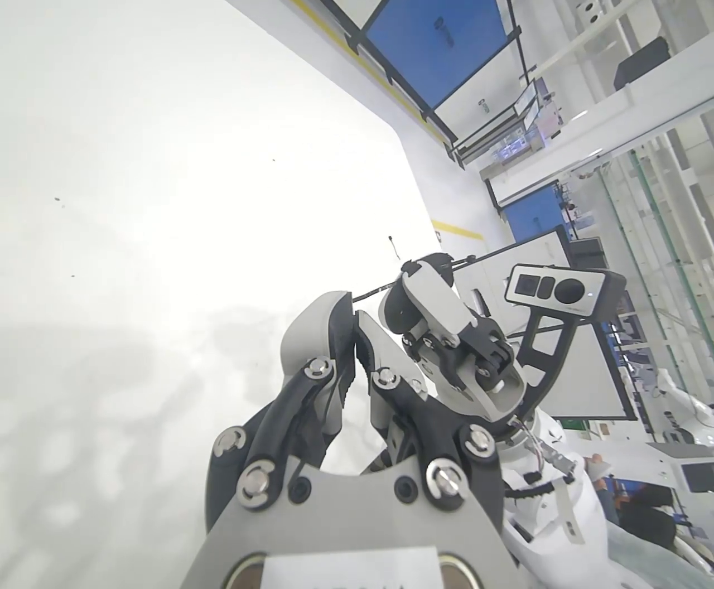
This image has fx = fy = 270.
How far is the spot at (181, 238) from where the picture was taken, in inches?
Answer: roughly 8.1 inches
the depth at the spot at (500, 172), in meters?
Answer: roughly 3.460 meters
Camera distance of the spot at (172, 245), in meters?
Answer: roughly 0.201 meters
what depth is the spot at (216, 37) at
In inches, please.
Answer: roughly 11.3 inches
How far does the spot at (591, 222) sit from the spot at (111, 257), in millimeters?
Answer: roughly 4860 millimeters
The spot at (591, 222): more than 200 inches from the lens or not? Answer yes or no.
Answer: no
